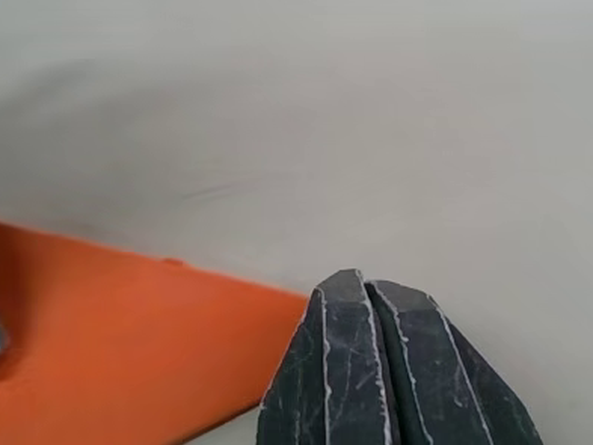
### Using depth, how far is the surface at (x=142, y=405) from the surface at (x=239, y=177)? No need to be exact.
0.05m

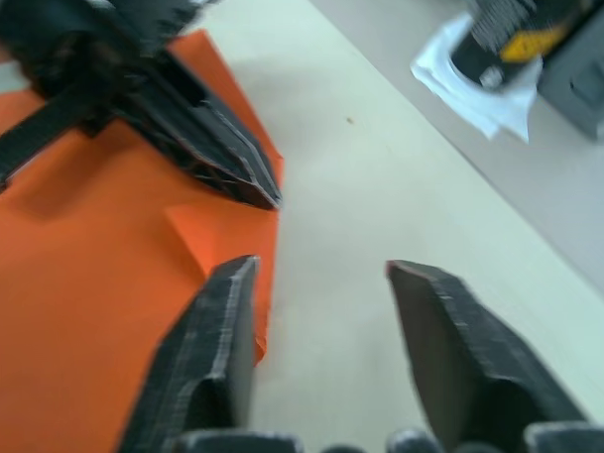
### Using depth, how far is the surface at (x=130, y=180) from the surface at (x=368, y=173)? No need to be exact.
0.12m

